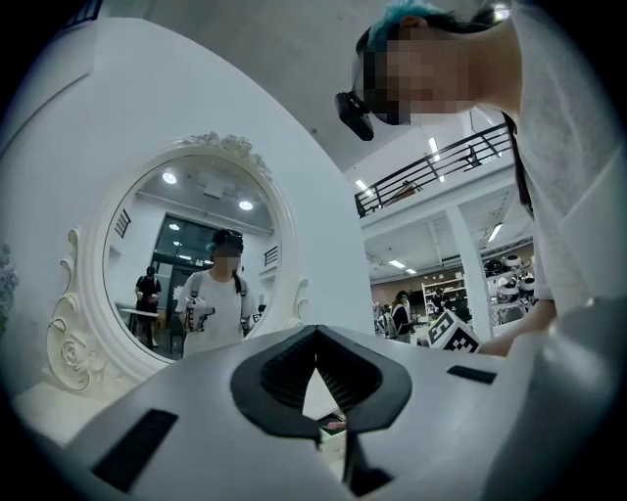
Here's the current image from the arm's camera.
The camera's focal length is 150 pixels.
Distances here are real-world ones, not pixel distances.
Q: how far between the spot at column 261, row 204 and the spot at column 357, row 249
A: 63.0cm
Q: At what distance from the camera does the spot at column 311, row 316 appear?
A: 45.2cm
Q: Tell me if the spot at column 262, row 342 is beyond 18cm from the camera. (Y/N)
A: N
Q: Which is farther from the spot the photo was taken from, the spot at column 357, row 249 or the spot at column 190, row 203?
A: the spot at column 357, row 249
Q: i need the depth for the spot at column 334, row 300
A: 56.4cm
